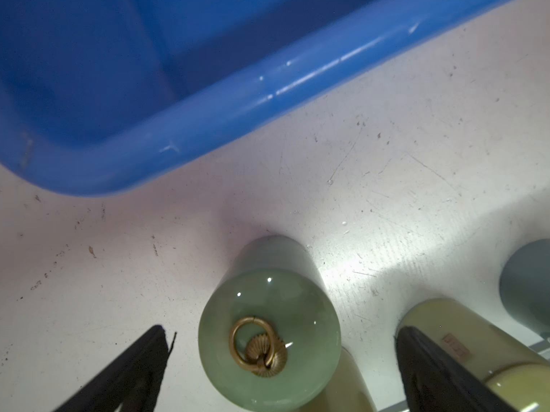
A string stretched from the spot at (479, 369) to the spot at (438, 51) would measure 21.7 centimetres.
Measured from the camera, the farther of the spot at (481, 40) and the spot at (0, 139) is the spot at (481, 40).
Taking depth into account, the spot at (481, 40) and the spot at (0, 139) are 30.3 centimetres apart.
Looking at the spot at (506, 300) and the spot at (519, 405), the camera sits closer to the spot at (519, 405).
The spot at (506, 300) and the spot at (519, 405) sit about 11.1 centimetres from each other.
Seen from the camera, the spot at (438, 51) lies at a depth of 19.4 centimetres.
